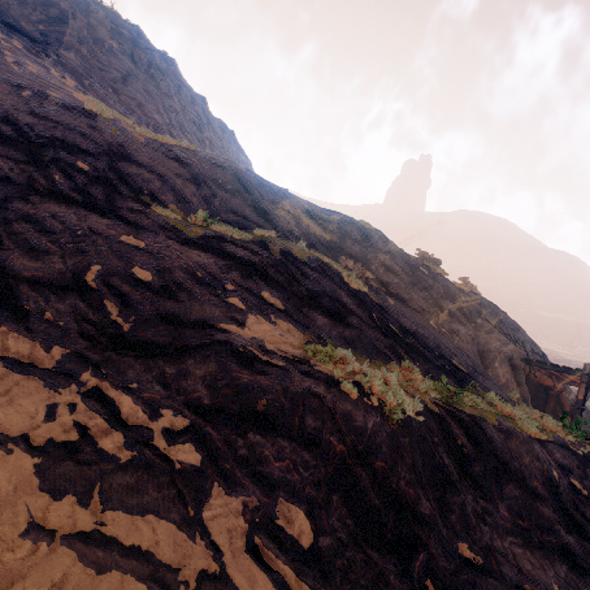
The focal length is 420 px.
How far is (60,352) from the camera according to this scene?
202 inches

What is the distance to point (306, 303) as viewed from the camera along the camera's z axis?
361 inches

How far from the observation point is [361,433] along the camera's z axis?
5685 millimetres

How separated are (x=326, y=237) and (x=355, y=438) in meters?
10.2

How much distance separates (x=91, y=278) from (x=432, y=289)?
44.9 ft

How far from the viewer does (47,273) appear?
21.1 feet

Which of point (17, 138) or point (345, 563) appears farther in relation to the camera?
point (17, 138)

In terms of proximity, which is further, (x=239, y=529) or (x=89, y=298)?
(x=89, y=298)

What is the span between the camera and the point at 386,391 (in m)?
6.42

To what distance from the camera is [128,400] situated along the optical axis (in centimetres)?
488

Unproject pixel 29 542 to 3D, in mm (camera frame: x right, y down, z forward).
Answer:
(-1953, 1795, 3165)

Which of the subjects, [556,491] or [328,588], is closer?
[328,588]

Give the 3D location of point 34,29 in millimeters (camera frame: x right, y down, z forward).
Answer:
(-15840, -16147, 22918)

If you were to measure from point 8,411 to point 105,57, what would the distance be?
98.6ft

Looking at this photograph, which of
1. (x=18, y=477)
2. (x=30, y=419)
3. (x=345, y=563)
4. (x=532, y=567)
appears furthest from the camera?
(x=532, y=567)

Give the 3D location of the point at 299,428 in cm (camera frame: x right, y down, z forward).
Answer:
(4, 162, 537)

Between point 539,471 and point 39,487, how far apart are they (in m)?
8.16

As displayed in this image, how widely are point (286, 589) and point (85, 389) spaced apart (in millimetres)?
2881

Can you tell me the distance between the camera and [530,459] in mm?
8157

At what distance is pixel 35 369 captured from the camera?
4.72 meters

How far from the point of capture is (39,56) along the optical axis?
1925 centimetres

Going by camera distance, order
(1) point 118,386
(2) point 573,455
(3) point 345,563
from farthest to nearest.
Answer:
(2) point 573,455 → (1) point 118,386 → (3) point 345,563

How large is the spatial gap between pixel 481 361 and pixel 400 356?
26.8 feet
